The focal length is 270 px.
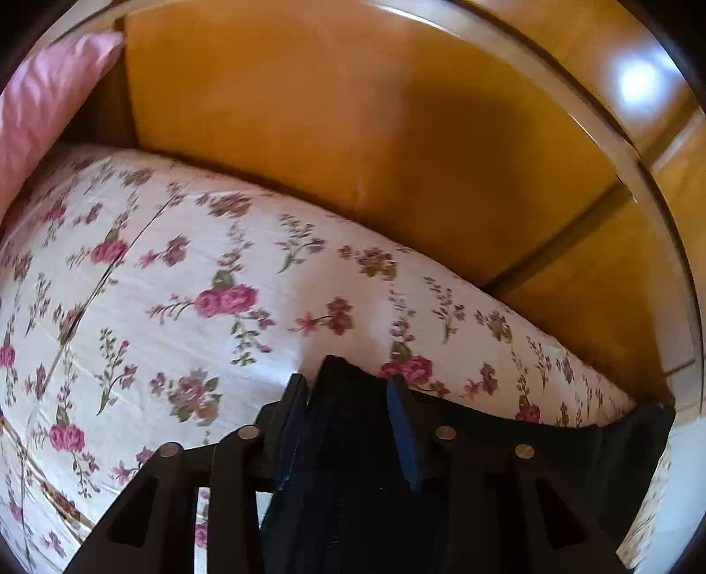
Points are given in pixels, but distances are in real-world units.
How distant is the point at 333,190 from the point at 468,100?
4.17 inches

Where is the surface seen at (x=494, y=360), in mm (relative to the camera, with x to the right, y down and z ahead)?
(92, 34, 151)

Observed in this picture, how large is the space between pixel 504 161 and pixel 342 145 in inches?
3.77

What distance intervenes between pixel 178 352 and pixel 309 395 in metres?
0.06

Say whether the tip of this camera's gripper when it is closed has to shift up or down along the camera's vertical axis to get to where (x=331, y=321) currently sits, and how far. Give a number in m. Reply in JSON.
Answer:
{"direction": "up", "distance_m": 0.027}

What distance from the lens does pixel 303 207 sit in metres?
0.17

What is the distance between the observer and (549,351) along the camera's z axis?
171 millimetres

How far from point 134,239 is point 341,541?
184mm

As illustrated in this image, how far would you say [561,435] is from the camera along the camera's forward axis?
0.442 feet

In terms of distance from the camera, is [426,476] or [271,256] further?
[271,256]

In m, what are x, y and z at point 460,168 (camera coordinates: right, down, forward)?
(0.065, -0.080, 0.133)

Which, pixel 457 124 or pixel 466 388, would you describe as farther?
pixel 466 388

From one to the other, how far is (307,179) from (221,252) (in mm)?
79

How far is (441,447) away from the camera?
6.6 cm

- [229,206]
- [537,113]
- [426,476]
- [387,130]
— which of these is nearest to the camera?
[426,476]

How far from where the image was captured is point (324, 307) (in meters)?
0.14

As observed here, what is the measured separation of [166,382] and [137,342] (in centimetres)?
2.6

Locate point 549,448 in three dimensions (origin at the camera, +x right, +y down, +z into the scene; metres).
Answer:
(0.138, 0.097, 0.129)

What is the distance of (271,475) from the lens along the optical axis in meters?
0.06

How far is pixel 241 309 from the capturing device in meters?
0.12

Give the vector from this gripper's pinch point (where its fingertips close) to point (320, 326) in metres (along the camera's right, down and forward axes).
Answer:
(-0.013, -0.025, 0.001)

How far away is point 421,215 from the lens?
0.17m

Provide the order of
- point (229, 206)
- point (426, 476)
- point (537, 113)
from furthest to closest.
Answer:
1. point (229, 206)
2. point (537, 113)
3. point (426, 476)

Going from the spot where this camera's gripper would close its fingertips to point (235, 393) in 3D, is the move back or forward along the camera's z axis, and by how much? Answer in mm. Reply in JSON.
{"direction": "back", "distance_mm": 22}

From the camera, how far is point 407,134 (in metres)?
0.13

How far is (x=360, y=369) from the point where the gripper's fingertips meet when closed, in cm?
0.9
